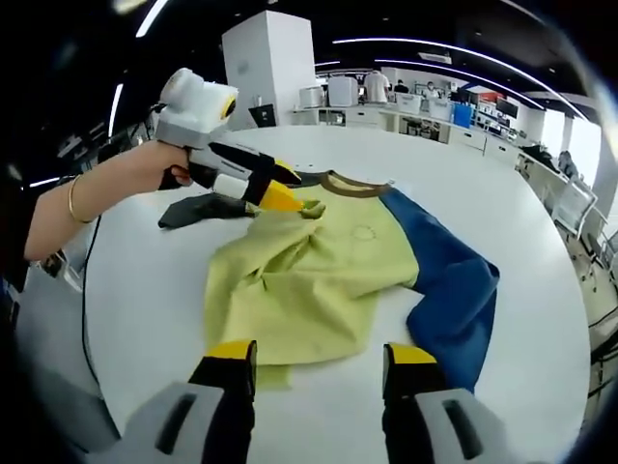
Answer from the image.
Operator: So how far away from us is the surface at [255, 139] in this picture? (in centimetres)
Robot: 83.6
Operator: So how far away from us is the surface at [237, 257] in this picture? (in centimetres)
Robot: 20.5
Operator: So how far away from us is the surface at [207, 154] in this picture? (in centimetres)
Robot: 15.9
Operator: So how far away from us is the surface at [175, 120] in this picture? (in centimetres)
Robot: 12.2
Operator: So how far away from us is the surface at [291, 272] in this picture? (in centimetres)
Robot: 19.2
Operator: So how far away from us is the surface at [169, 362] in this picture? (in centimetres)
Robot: 14.4
